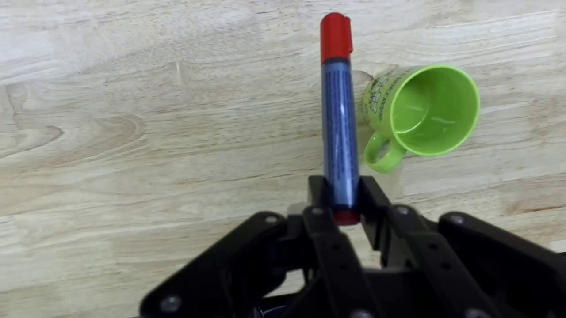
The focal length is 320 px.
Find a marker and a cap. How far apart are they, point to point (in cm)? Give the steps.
Marker: pixel (340, 123), depth ≈ 16.7 cm
Cap: pixel (334, 37), depth ≈ 18.4 cm
Difference across the image ≈ 5.1 cm
Depth difference = 18.4 - 16.7 = 1.7 cm
Total distance = √(difference across the image² + depth difference²) = √(5.1² + 1.7²) = 5.4 cm
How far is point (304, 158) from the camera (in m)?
0.408
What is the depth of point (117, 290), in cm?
44.5
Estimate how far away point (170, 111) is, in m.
0.385
